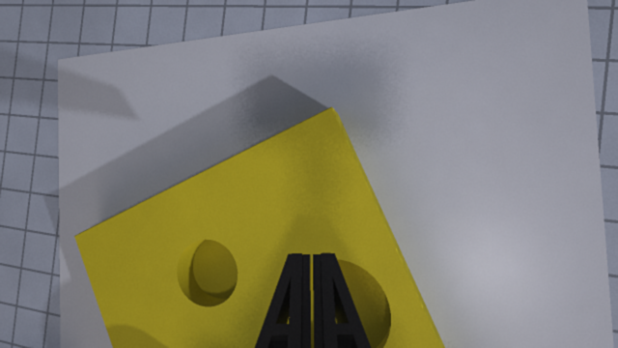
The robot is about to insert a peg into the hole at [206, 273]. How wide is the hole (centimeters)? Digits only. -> 3.1
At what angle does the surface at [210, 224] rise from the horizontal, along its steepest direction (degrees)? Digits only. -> 0
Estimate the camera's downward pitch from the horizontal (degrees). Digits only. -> 76
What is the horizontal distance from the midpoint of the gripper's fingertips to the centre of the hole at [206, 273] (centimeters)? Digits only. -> 6.1
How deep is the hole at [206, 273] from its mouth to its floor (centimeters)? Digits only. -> 1.5
